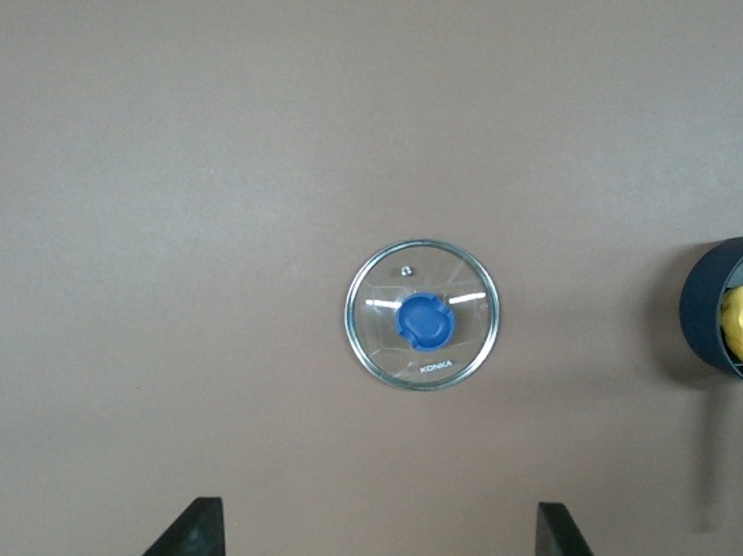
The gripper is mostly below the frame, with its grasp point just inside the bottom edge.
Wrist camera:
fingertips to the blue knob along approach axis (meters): 0.39
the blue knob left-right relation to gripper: right
